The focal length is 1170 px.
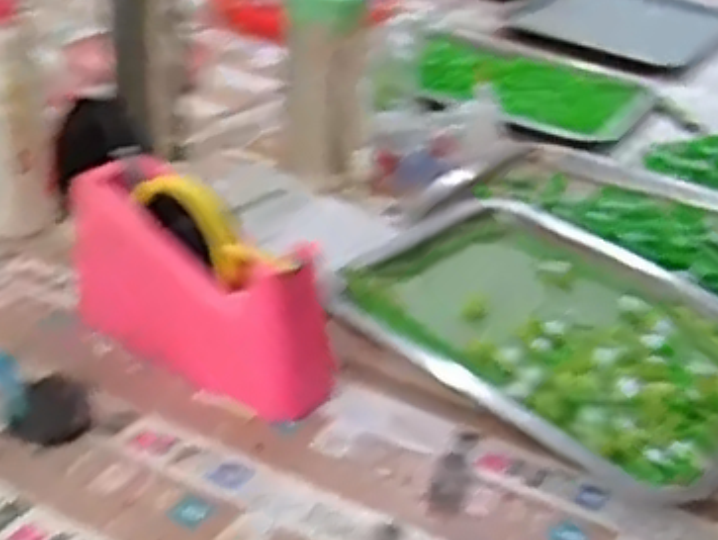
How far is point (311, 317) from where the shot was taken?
76.2 cm

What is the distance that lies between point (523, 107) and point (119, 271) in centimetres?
58.9

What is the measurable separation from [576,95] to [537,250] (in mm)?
402

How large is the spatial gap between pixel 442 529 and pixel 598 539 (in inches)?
3.53

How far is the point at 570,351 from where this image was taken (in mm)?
805

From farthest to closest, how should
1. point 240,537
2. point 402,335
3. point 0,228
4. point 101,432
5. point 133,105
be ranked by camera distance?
point 133,105 > point 0,228 > point 402,335 > point 101,432 > point 240,537

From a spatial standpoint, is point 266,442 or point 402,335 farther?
point 402,335

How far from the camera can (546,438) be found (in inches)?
28.92

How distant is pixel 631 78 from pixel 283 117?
0.535 meters

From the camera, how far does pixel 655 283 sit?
2.860ft

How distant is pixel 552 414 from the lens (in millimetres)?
756

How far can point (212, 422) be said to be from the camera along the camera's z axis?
2.487 feet

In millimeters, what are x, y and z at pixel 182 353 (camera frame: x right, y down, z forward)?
(-115, 54, 781)

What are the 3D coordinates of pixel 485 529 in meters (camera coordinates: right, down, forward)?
(0.073, 0.149, 0.687)

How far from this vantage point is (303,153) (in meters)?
1.106

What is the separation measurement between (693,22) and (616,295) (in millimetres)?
1001

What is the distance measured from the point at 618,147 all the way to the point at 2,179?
638 millimetres

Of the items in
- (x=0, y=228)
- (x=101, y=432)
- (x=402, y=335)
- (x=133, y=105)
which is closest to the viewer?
(x=101, y=432)

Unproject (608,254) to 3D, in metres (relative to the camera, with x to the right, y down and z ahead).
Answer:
(0.195, -0.012, 0.911)

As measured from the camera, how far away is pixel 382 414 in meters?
0.772

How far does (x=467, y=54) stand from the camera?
1.455 m

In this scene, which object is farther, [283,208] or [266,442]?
[283,208]
